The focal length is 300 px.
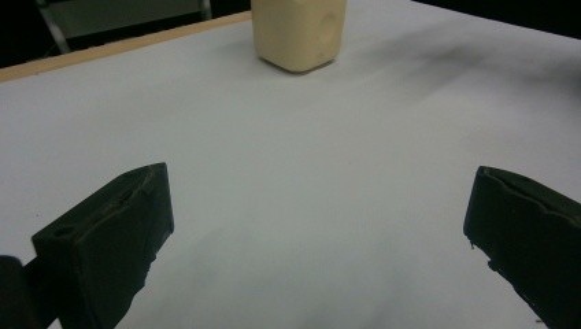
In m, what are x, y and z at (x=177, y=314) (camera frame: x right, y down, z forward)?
(-0.056, 0.073, 0.145)

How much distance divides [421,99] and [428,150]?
0.272 feet

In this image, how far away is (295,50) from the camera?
0.309 m

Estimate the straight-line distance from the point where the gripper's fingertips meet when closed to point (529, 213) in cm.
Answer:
6.5

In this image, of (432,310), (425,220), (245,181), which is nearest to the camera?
(432,310)

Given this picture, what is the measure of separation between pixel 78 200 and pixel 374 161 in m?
0.210

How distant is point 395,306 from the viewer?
15.1 centimetres

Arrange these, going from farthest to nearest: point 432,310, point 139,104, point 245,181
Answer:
point 139,104 > point 245,181 > point 432,310

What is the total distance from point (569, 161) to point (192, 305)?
0.295m

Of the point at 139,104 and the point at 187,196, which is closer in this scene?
the point at 187,196

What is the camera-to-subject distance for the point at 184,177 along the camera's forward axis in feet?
0.699

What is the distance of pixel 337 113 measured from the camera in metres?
0.279

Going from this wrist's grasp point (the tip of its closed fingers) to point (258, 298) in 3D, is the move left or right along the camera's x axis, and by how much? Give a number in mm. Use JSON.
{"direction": "left", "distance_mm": 26}

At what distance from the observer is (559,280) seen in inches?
2.44

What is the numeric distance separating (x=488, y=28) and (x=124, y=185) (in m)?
0.570

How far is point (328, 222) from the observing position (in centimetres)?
18.7

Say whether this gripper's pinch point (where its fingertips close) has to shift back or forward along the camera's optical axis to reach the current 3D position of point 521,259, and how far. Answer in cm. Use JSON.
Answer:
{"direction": "back", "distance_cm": 4.4}

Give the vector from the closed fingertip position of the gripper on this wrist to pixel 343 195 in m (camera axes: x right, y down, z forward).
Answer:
(0.026, 0.013, 0.091)

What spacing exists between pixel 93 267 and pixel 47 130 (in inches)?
10.12

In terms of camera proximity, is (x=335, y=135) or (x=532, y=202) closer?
(x=532, y=202)

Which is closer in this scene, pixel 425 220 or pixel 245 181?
pixel 425 220

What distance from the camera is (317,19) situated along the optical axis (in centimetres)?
29.5

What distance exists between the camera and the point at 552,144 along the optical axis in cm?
25.1

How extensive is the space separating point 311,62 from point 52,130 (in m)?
0.251

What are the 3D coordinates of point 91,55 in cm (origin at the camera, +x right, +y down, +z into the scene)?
(-27.1, -14.9, 40.1)

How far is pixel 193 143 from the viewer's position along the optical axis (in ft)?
0.792

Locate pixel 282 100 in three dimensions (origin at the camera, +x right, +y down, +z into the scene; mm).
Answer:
(-8, -63, 293)
